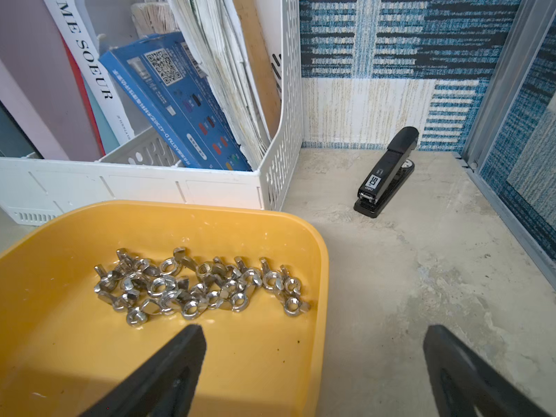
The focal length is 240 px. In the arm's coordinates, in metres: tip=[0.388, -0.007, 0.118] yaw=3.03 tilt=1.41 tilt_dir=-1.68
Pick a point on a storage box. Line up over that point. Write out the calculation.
Storage box: pixel (64, 348)
Spot straight below the gripper: (314, 377)
Gap right in the picture ≈ -0.203 m
Gap up in the picture ≈ 0.041 m
Picture right, in the arm's axes = (cos(yaw), sin(yaw)) = (cos(3.03), sin(3.03)) = (-0.994, 0.111)
Picture up, in the arm's axes = (-sin(yaw), cos(yaw)) = (-0.111, -0.994)
Move = gap right × picture right + gap up × picture up = -0.203 × (-0.994, 0.111) + 0.041 × (-0.111, -0.994) = (0.197, -0.063) m
Goal = tip + move = (0.388, -0.007) + (0.197, -0.063) = (0.585, -0.070) m
Distance to move = √(0.197² + (-0.063)²) = 0.207 m
Lined up to begin with (within 0.02 m)? 0.207 ≥ 0.02, so no
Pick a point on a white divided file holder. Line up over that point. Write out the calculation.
White divided file holder: pixel (38, 188)
Spot straight below the gripper: (314, 377)
Gap right in the picture ≈ -0.297 m
Gap up in the picture ≈ 0.163 m
Picture right, in the arm's axes = (cos(yaw), sin(yaw)) = (cos(3.03), sin(3.03)) = (-0.994, 0.111)
Picture up, in the arm's axes = (-sin(yaw), cos(yaw)) = (-0.111, -0.994)
Move = gap right × picture right + gap up × picture up = -0.297 × (-0.994, 0.111) + 0.163 × (-0.111, -0.994) = (0.277, -0.195) m
Goal = tip + move = (0.388, -0.007) + (0.277, -0.195) = (0.665, -0.202) m
Distance to move = √(0.277² + (-0.195)²) = 0.339 m
Lined up to begin with (within 0.02 m)? 0.339 ≥ 0.02, so no
